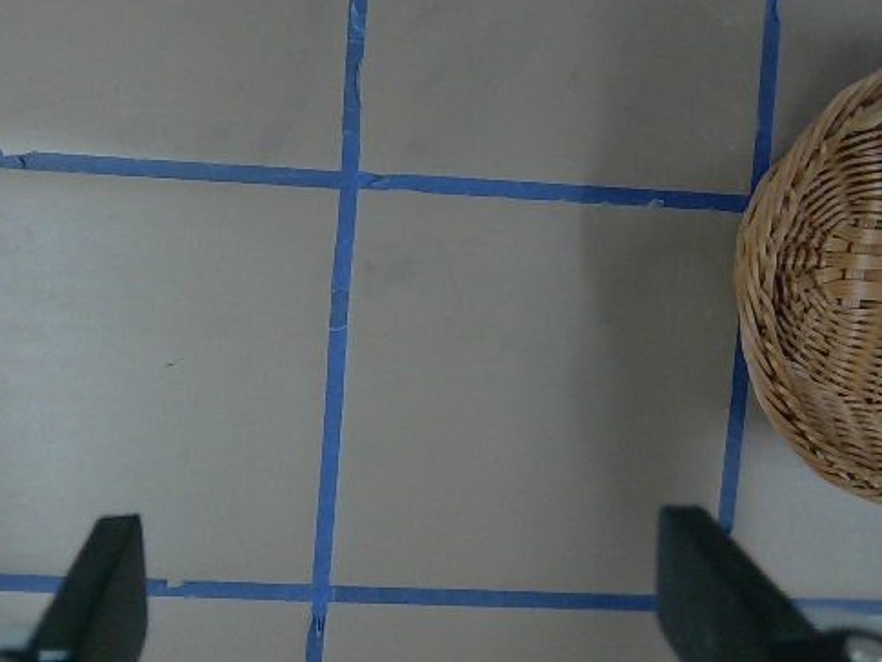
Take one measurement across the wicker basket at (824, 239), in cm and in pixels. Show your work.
Physical span ≈ 18.3 cm
Edge pixels: (822, 115), (822, 475)
Apparent span = 475 − 115 = 360 px
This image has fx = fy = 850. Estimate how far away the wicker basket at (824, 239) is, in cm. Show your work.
Distance from the camera = focal length × physical span / apparent span = 850 × 18.3 / 360 = 43.2 cm
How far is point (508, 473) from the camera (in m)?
0.49
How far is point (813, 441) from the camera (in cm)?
43.0
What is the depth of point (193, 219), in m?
0.47
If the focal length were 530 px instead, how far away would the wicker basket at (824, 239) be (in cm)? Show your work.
Distance from the camera = focal length × physical span / apparent span = 530 × 18.3 / 360 = 26.9 cm
